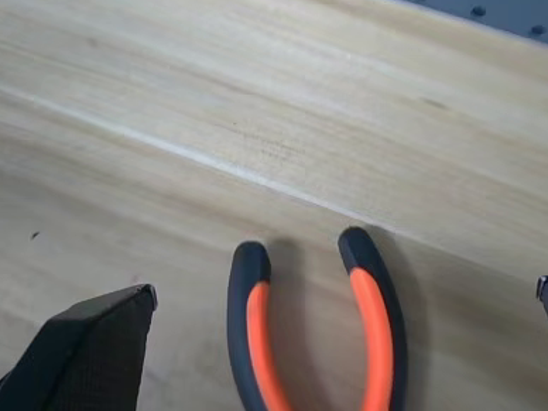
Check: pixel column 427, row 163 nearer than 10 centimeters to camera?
no

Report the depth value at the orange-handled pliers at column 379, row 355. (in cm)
It's about 17.0 centimeters away.

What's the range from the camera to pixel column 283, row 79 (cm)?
Pixel column 283, row 79 sits about 23.5 centimeters away.

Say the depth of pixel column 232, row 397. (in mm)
Looks like 179 millimeters.

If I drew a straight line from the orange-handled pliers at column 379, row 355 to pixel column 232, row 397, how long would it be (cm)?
Estimated: 5.0 centimeters.

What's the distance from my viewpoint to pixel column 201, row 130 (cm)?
I'd say 22.4 centimeters.

